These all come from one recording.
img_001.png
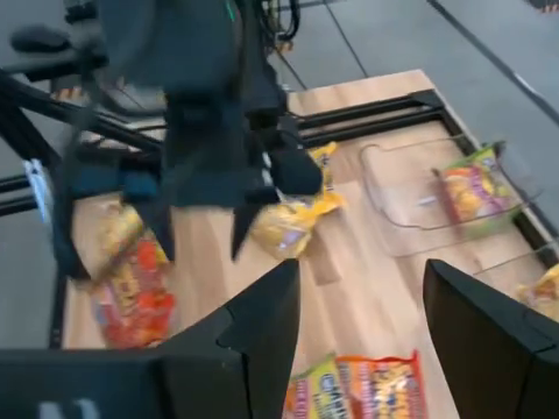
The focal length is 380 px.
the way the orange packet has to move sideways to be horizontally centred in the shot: left.
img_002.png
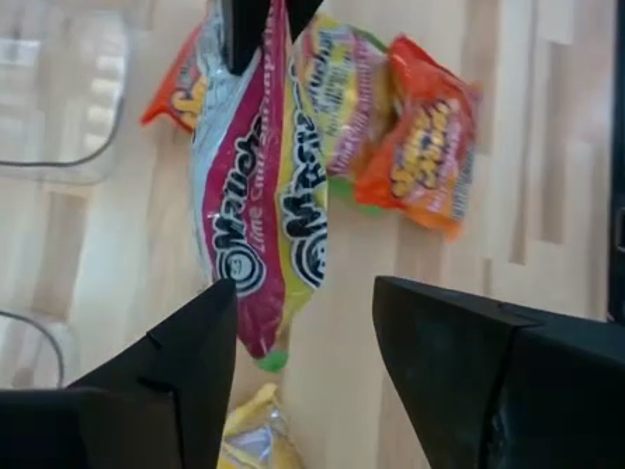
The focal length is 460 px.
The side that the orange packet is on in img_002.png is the right.
